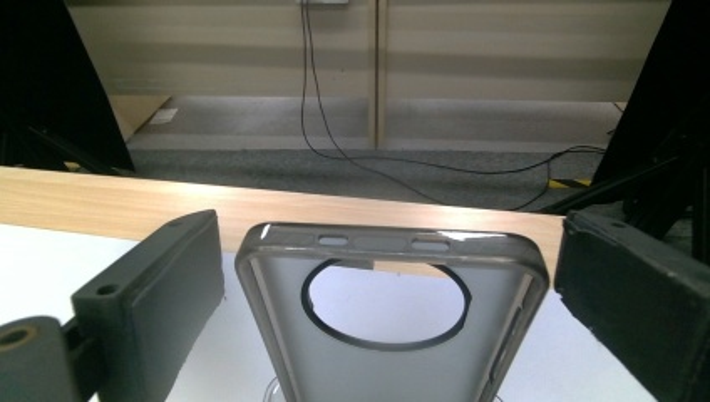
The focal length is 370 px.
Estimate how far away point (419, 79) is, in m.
1.319
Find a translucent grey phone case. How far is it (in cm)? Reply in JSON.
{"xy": [335, 365], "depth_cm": 12.8}
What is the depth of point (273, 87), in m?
1.397
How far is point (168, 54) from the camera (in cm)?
135.6
